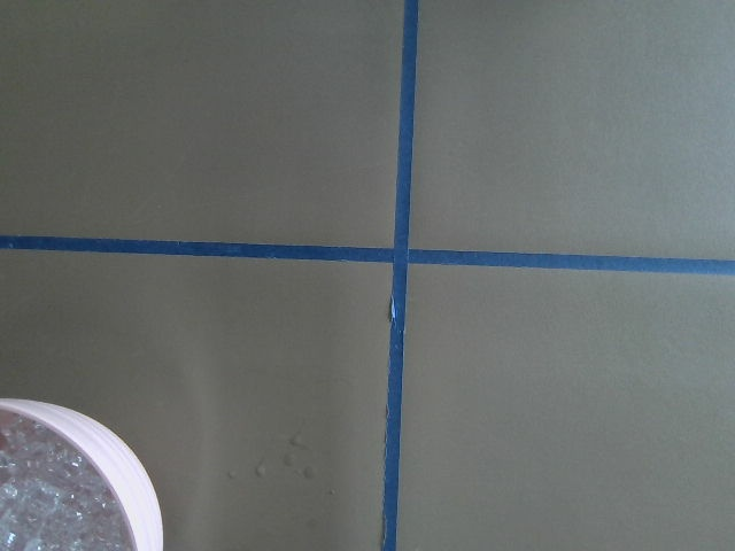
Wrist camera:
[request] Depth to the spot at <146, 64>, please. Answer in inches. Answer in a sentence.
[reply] The camera is 15.4 inches from the spot at <146, 64>.
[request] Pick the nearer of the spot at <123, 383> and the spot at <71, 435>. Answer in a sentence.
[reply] The nearer one is the spot at <71, 435>.
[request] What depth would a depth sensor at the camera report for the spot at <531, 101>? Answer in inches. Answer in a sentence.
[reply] I'd estimate 14.8 inches.
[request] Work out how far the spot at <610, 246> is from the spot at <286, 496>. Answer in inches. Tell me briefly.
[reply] Estimated: 11.4 inches.
